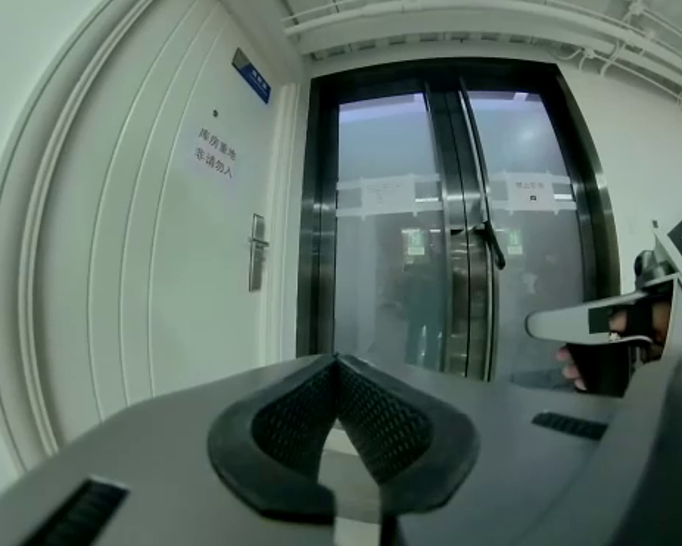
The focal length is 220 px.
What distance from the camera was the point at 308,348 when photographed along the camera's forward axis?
1252 millimetres

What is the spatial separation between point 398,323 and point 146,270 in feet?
3.811

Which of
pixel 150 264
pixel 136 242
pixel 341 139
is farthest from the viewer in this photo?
pixel 341 139

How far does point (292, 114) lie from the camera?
104.1 centimetres

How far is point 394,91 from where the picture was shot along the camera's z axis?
125.4cm

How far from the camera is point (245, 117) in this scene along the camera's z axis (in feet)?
2.508

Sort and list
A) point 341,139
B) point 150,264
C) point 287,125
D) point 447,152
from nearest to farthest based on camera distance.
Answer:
1. point 150,264
2. point 287,125
3. point 447,152
4. point 341,139

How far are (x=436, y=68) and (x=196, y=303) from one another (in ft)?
6.402

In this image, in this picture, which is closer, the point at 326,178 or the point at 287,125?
the point at 287,125

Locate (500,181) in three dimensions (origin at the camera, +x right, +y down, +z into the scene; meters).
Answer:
(0.939, -0.510, 1.079)

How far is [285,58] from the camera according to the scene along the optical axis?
3.124 ft

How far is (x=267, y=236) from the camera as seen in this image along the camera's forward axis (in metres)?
0.992

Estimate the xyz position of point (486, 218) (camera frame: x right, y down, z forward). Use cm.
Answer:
(80.8, -28.4, 108.2)

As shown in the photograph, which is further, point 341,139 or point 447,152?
point 341,139

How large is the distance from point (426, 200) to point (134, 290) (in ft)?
4.448

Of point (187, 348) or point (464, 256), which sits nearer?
point (187, 348)

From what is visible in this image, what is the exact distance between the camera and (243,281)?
87.0 cm

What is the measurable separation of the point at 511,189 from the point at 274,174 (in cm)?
133.3

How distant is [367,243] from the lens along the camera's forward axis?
1.296 metres

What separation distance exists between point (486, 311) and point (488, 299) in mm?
64

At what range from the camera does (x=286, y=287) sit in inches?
44.55

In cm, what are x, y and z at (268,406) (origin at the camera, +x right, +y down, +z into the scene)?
(-2.2, 4.2, 6.2)

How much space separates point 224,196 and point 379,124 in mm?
1149
